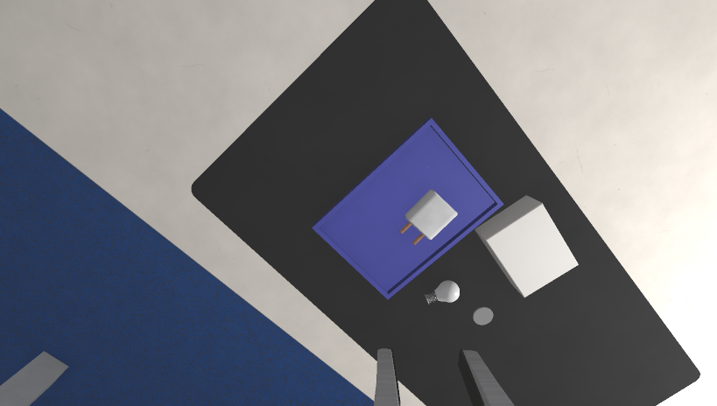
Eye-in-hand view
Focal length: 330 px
[INFO] the tray seen at 387,204 distance to camera: 341 mm
[INFO] 3D distance between the tray seen at 387,204 and the bulb seen at 445,292: 116 mm
[INFO] the plug seen at 429,215 distance from lens: 329 mm
[INFO] the bulb seen at 445,292 observed depth: 352 mm
[INFO] estimated depth of the box seen at 527,245: 327 mm
[INFO] Distance (the box seen at 527,245, the plug seen at 429,215): 103 mm
